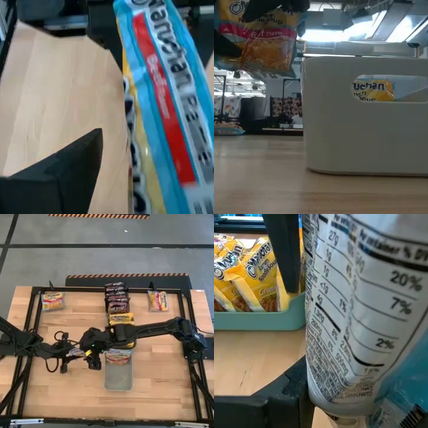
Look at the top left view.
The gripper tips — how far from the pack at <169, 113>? Around 1.9 inches
